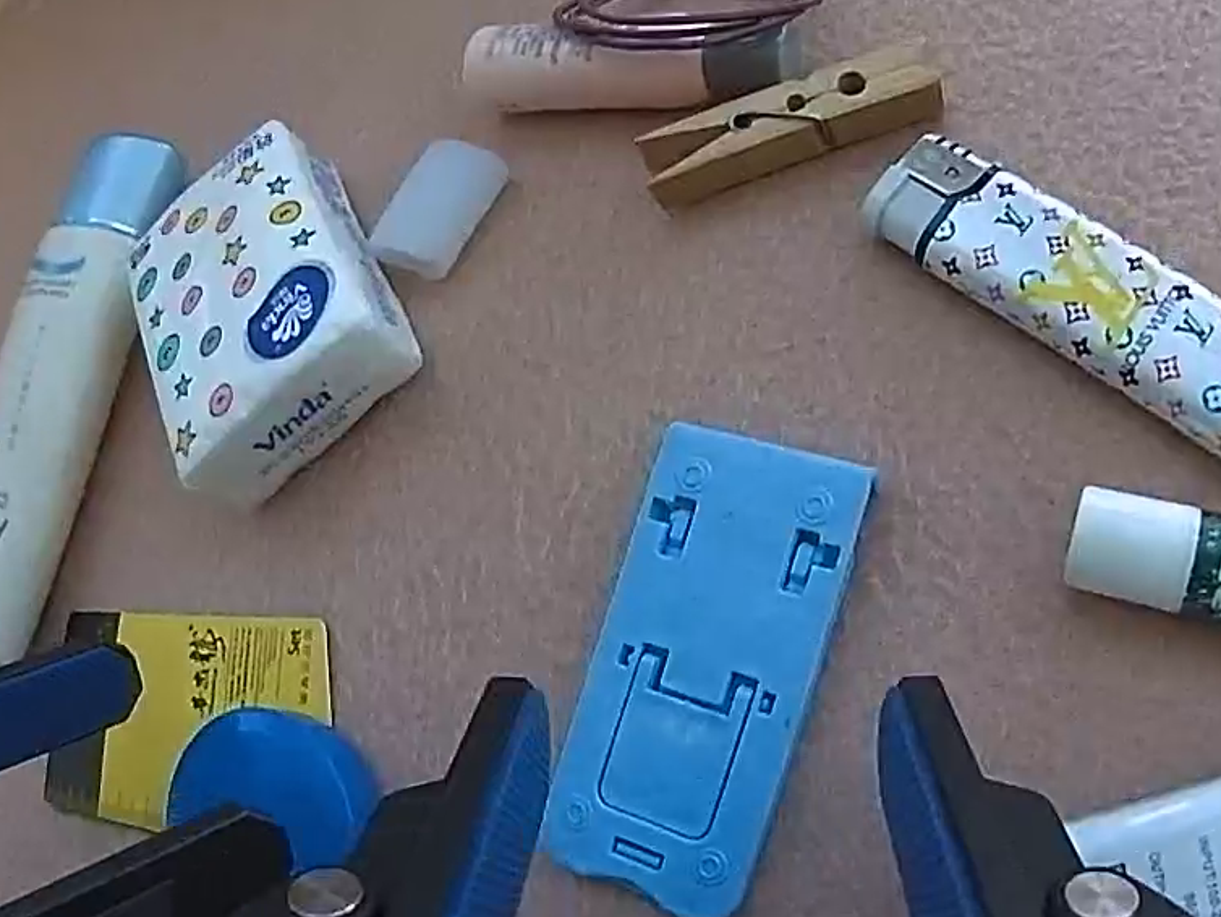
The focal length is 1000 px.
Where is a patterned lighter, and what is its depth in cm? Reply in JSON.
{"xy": [1095, 305], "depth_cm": 15.0}
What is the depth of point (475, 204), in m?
0.203
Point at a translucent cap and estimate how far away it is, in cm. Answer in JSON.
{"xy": [439, 208], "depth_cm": 20.1}
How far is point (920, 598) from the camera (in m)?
0.154
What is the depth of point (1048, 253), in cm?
15.5
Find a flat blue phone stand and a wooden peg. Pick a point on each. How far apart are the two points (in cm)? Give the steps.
Flat blue phone stand: at (706, 669), depth ≈ 15.6 cm
Wooden peg: at (787, 127), depth ≈ 17.9 cm
Gap across the image ≈ 9.6 cm
Depth gap = 17.9 - 15.6 = 2.3 cm
Straight-line distance = √(gap across the image² + depth gap²) = √(9.6² + 2.3²) = 9.9 cm
